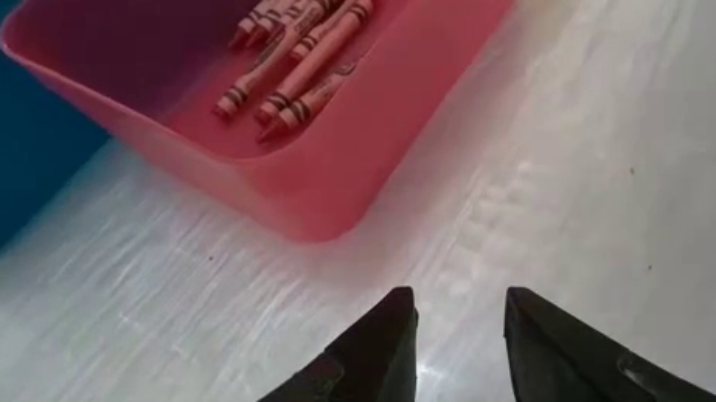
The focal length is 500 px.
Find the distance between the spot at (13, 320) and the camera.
Somewhere near 20.0 cm.

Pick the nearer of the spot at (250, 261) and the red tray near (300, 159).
The red tray near (300, 159) is closest.

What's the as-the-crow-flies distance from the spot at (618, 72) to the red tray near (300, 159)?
Somewhere around 15.3 cm.

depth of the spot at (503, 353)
Somewhere near 15.7 cm.

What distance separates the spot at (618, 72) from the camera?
Roughly 20.9 cm.

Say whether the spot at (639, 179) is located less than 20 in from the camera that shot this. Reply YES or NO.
YES.

